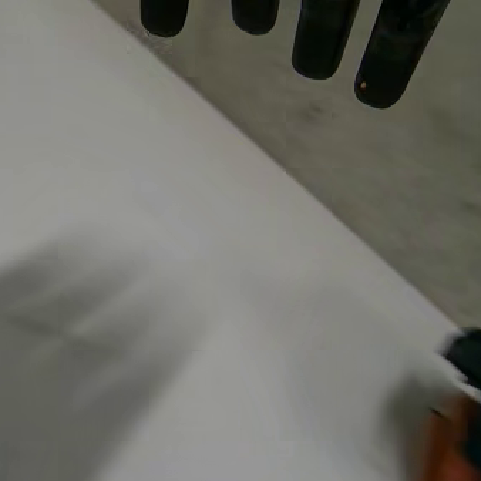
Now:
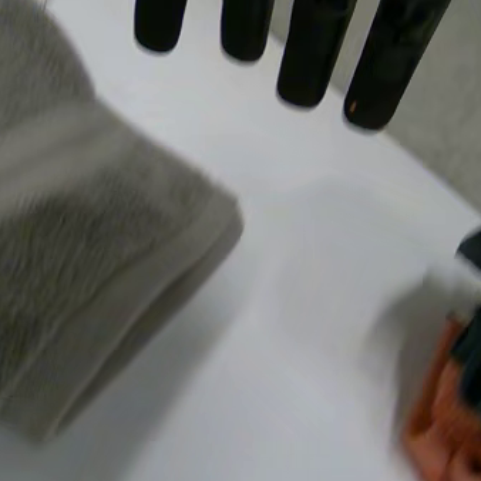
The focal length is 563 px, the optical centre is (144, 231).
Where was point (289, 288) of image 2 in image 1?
[304, 383]
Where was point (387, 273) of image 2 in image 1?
[380, 369]
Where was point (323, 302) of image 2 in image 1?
[333, 397]
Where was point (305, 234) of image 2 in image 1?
[310, 330]
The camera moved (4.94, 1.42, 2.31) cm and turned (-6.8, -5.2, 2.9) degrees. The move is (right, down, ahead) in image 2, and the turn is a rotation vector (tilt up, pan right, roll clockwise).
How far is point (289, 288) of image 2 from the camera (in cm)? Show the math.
Same point in image 1: (304, 383)
Lens distortion: small
Corrected for the turn = (304, 383) rotated by (6.8, 5.2, -2.9) degrees = (362, 307)
Parallax in x = 362 − 289 = 73 px
Pixels from centre = 362 − 144 = 218 px
Depth = (focal length × move right − pixels from centre × move ahead) / parallax = (563 × 4.94 − 218 × 2.31) / 73 = (2781.22 − 503.58) / 73 = 2277.64 / 73 = 31.2 cm
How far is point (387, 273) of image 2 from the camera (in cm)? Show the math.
Same point in image 1: (380, 369)
Lens distortion: small
Corrected for the turn = (380, 369) rotated by (6.8, 5.2, -2.9) degrees = (442, 291)
Parallax in x = 442 − 387 = 55 px
Pixels from centre = 442 − 144 = 298 px
Depth = (focal length × move right − pixels from centre × move ahead) / parallax = (563 × 4.94 − 298 × 2.31) / 55 = (2781.22 − 688.38) / 55 = 2092.84 / 55 = 38.1 cm
